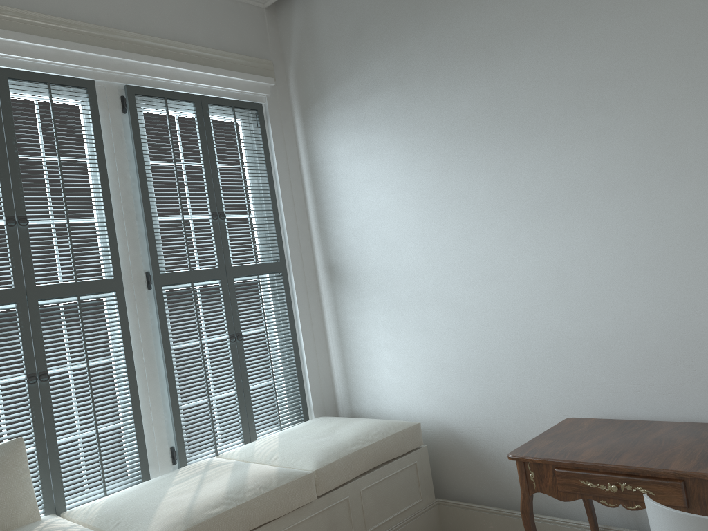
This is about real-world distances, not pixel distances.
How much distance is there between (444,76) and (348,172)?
814 mm

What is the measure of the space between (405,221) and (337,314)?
2.55 ft

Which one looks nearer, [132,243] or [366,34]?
[132,243]

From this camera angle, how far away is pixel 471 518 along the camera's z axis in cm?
308

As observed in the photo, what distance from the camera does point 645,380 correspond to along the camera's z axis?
253 centimetres

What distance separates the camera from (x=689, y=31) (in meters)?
2.32

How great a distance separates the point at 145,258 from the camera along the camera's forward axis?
3.09 metres

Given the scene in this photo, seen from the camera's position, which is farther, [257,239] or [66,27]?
[257,239]

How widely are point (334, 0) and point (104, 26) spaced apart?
1290 mm

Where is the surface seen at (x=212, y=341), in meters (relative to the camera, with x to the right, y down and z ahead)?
(-0.75, 0.40, 3.24)

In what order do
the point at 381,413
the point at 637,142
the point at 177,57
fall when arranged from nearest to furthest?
the point at 637,142
the point at 177,57
the point at 381,413

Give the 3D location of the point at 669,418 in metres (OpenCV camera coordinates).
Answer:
(1.28, 0.62, 2.48)

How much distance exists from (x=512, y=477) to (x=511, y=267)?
3.37ft

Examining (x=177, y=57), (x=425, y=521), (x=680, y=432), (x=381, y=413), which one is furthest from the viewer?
(x=381, y=413)

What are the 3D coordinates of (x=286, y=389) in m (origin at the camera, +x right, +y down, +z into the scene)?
(-0.39, 0.72, 3.55)

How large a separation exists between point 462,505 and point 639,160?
73.3 inches

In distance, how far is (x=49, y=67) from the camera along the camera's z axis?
2.85m

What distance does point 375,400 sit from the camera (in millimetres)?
3582

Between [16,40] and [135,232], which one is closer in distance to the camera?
[16,40]

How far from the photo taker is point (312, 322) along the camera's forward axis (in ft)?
12.4

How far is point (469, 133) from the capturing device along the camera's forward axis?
3.01 meters

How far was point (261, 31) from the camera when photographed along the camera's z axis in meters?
3.80

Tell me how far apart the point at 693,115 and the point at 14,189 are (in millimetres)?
2777
